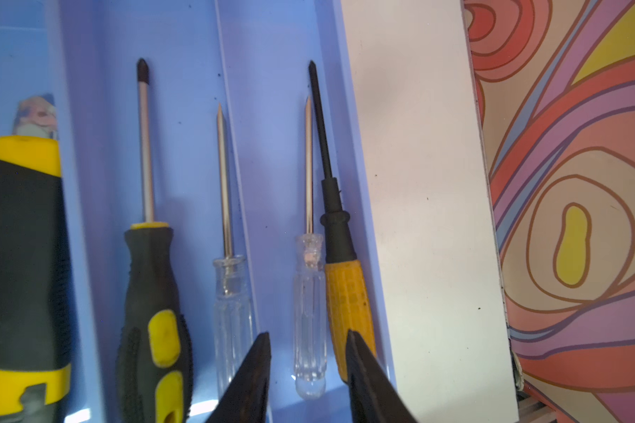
Would cropping away the left half of this picture keep the black-and-yellow screwdriver at x=154, y=366 in view?
(A) yes (B) no
Answer: (B) no
From the camera's view, which way should the gripper move to reach the black-and-yellow screwdriver at x=154, y=366: right or left?
(A) left (B) right
Answer: (A) left
